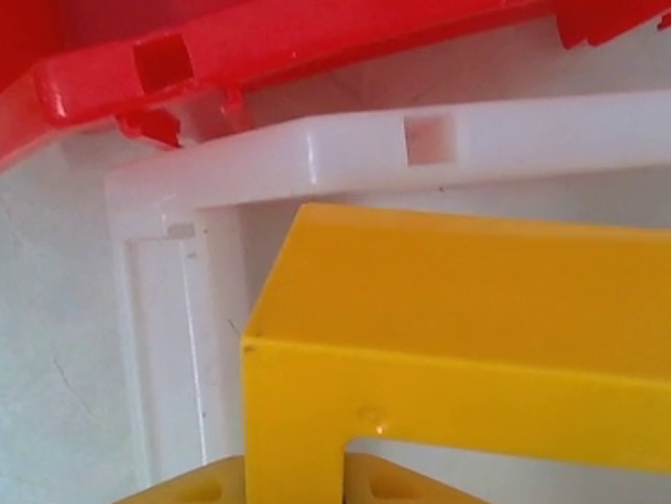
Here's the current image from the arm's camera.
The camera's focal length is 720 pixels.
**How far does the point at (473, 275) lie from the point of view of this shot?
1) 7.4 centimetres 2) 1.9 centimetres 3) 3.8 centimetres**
1) 7.4 centimetres

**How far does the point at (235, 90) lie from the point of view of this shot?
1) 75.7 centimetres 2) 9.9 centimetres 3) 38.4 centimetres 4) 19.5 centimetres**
2) 9.9 centimetres

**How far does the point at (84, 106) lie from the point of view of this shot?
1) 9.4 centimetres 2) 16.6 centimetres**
1) 9.4 centimetres

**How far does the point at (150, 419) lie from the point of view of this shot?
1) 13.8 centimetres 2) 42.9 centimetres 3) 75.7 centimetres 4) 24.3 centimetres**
1) 13.8 centimetres

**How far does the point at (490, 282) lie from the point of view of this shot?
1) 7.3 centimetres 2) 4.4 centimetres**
1) 7.3 centimetres

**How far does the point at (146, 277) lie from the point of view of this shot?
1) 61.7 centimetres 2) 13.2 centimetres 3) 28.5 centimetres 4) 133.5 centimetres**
2) 13.2 centimetres

